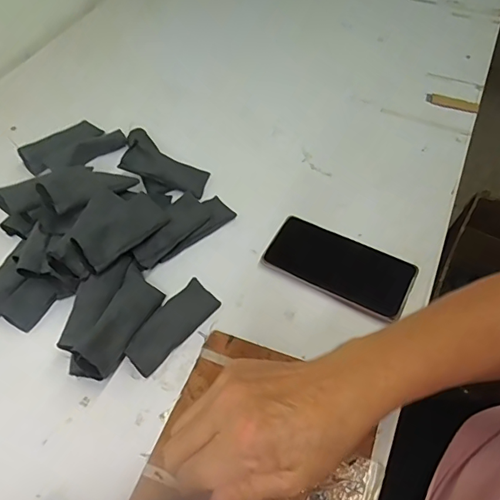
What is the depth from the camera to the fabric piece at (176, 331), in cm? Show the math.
Opposite edges: (132, 363), (207, 289)
Real size across the line of sight ~ 10.6 cm
Size in the image = sqrt((207 - 132)**2 + (363 - 289)**2) = 105 px
Focal length ~ 440 px
Distance = focal length * real size / size in the image = 440 * 10.6 / 105 = 44.4 cm
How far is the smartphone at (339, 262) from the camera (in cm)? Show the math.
Opposite edges: (271, 239), (407, 296)
Real size across the line of sight ~ 16.2 cm
Size in the image = sqrt((407 - 271)**2 + (296 - 239)**2) = 147 px
Distance = focal length * real size / size in the image = 440 * 16.2 / 147 = 48.5 cm
